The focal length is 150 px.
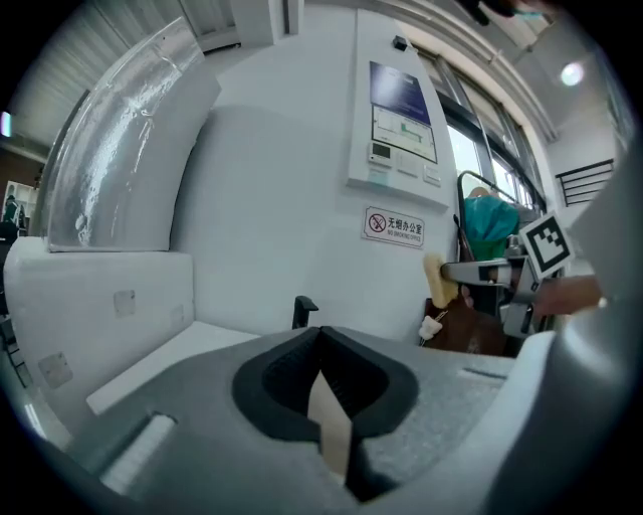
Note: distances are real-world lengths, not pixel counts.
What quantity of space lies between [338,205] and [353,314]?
0.367 m

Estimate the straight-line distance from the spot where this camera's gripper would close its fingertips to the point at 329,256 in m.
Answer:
0.376

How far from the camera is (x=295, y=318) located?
0.366 m

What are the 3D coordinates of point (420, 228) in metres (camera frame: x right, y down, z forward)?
(0.379, -0.099, 0.514)

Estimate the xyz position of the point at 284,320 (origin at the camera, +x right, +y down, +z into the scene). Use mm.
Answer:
(-117, 213, 462)

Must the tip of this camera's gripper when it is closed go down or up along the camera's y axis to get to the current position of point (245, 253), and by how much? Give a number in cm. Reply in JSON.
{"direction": "up", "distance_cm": 5.6}

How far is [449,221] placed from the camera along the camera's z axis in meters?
0.501

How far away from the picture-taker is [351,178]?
451 mm

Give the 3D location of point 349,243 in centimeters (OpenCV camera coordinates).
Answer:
(9.2, -3.6, 49.0)

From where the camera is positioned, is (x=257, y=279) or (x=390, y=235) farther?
(x=390, y=235)

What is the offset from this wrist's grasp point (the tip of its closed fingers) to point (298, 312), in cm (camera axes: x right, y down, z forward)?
(-6.3, 9.1, 25.4)

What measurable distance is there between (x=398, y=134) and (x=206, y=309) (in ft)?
3.151

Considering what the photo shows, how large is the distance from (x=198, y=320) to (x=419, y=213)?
90.9 centimetres

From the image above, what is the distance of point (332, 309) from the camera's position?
1.572 feet

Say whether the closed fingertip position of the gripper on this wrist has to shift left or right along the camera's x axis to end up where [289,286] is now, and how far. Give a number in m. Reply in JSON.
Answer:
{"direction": "left", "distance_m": 0.106}

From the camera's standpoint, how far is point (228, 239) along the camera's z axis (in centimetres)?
44.9

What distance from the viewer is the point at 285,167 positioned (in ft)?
1.542

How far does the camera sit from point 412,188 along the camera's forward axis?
46.5 cm

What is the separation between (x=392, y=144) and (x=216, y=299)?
83.1cm

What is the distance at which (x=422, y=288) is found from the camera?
510 mm

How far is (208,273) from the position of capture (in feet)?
1.443

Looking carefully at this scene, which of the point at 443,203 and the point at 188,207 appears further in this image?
the point at 443,203

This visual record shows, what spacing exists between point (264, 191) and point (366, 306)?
0.513m

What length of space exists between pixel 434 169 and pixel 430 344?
658 mm
